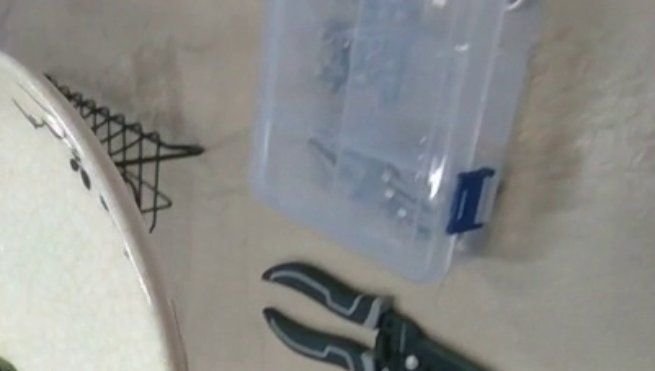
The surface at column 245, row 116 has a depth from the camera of 474 millimetres.
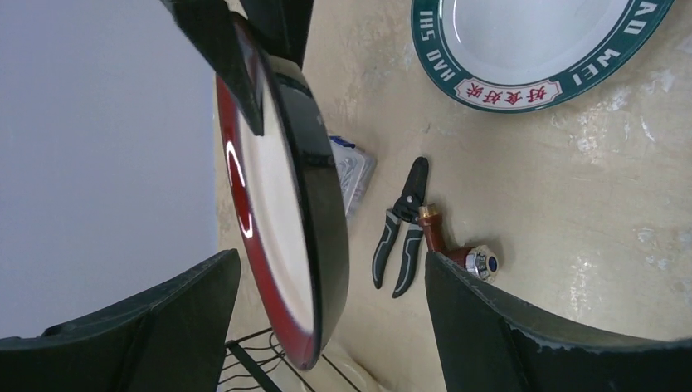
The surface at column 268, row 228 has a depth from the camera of 271 millimetres.
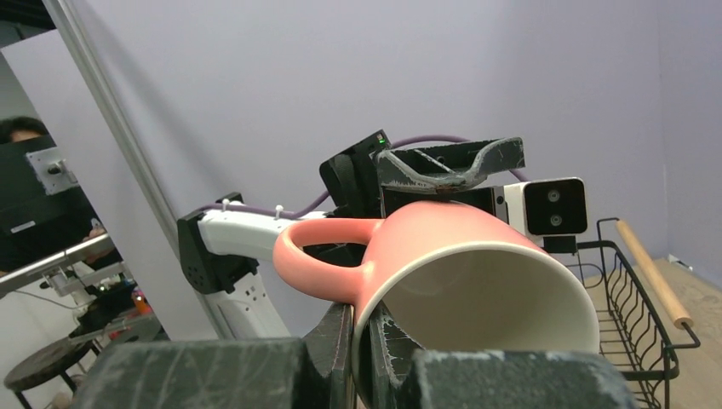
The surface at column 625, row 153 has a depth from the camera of 752 millimetres.
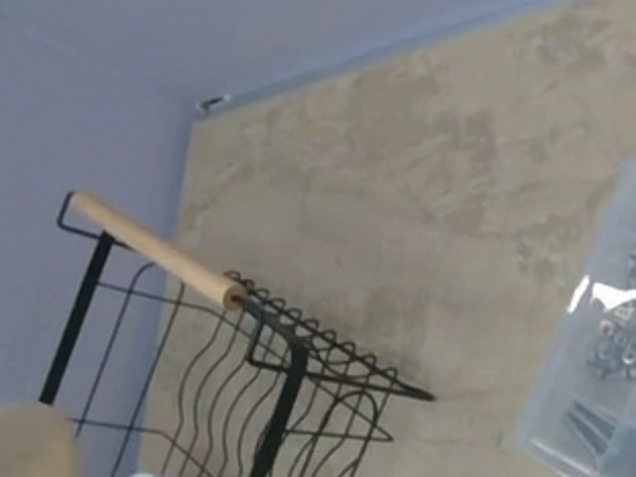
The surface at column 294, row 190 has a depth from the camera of 867 millimetres.
